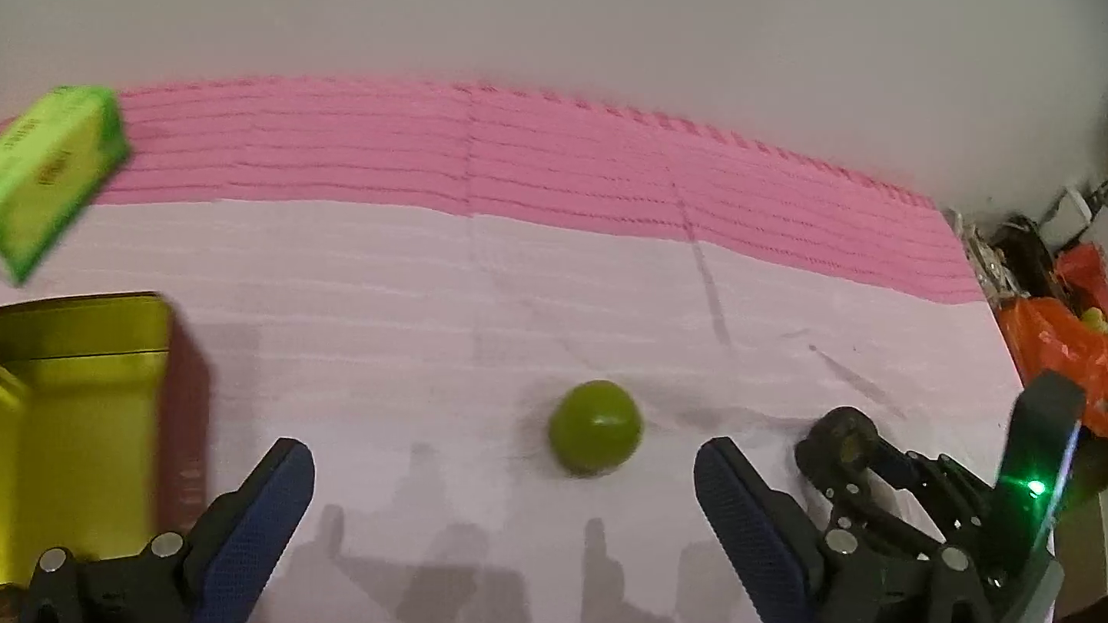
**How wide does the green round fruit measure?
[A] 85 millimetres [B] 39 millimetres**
B

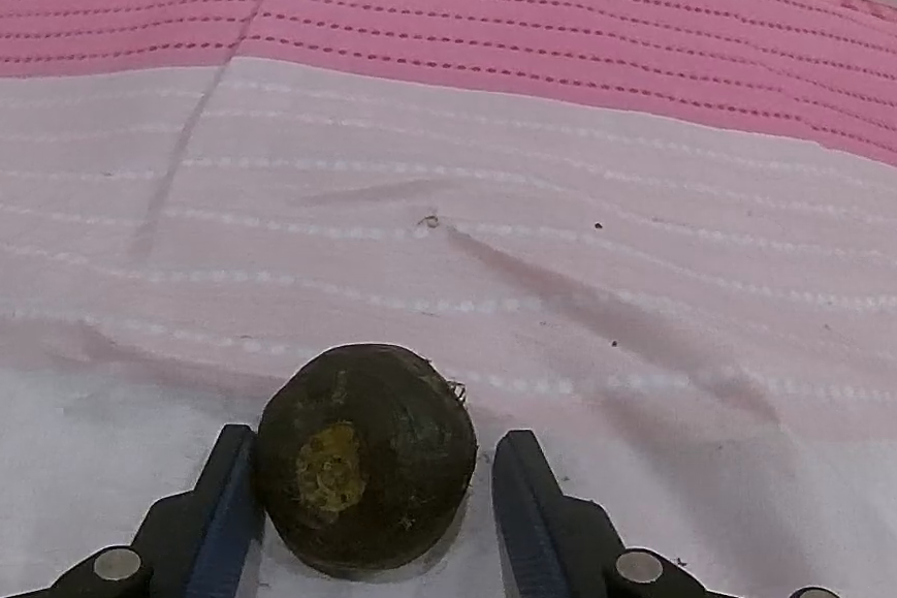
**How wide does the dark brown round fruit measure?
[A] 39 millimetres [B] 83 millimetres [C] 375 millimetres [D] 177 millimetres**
A

